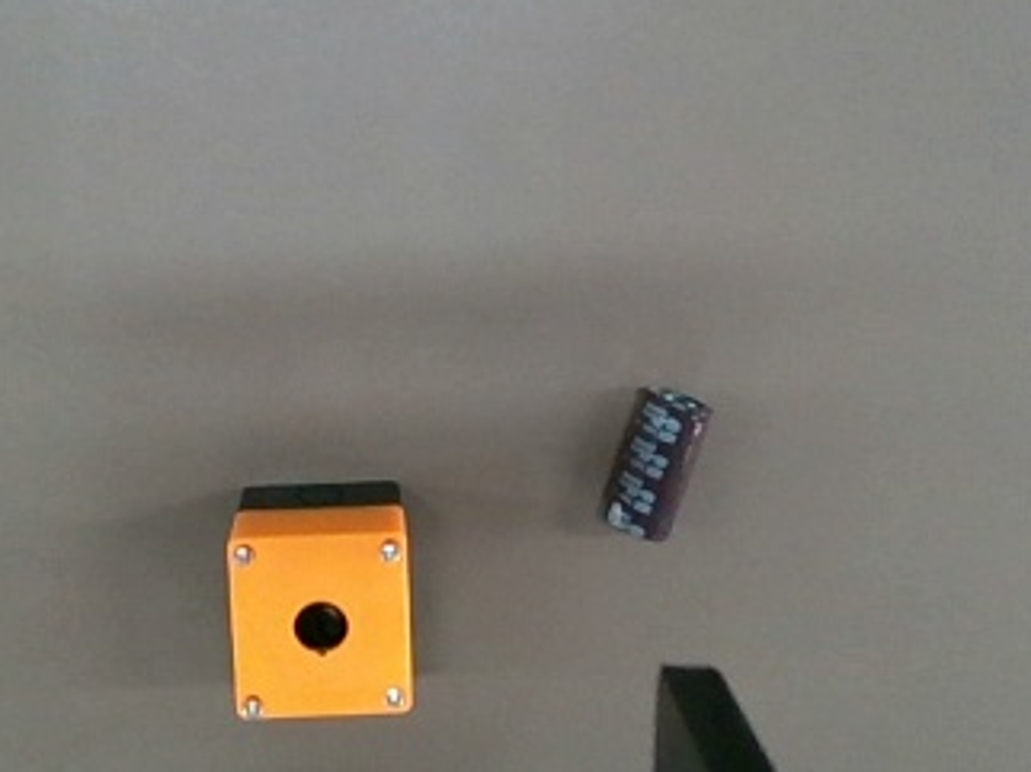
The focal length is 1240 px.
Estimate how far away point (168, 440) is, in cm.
55.0
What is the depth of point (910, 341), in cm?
55.4
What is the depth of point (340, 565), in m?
0.498
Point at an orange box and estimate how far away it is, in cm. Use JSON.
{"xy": [318, 552], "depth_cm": 49.7}
